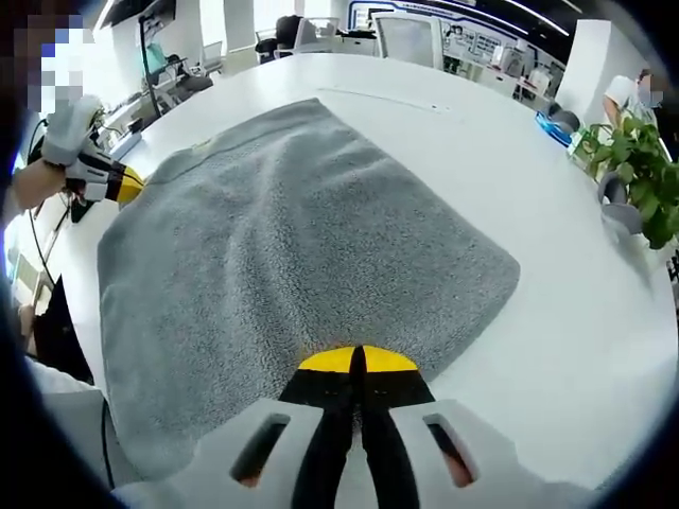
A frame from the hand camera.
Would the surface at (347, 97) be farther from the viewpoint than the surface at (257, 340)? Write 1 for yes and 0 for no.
1

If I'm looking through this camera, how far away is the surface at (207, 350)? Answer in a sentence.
The distance from the camera to the surface at (207, 350) is 104 millimeters.

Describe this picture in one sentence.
A gripper with yellow and black tips reaches over a grey cloth spread on a white table in an office, with another gripper held at the left and a leafy plant at the right.

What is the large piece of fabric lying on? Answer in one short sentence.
The fabric is lying on a white table.

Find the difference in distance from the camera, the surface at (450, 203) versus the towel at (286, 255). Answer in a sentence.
Along the optical axis, the surface at (450, 203) is offset behind the towel at (286, 255) by 51 millimeters.

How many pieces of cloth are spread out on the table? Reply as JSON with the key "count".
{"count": 1}

